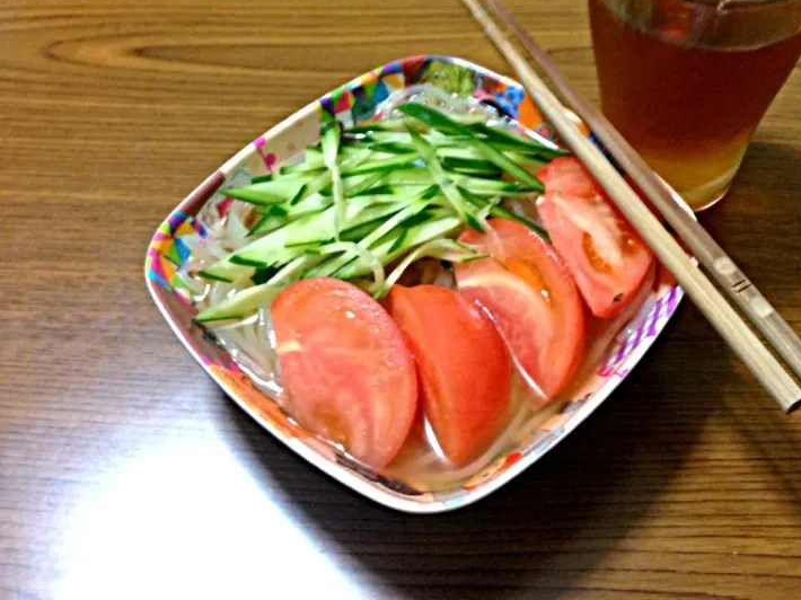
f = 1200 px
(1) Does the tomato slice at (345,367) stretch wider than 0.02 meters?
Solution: yes
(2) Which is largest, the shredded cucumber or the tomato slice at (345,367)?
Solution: the shredded cucumber
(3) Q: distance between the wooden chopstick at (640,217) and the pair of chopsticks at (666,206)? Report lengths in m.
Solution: 0.010 meters
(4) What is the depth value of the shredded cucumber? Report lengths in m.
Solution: 0.418 meters
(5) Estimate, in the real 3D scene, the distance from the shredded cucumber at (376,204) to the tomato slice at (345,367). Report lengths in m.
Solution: 0.073 meters
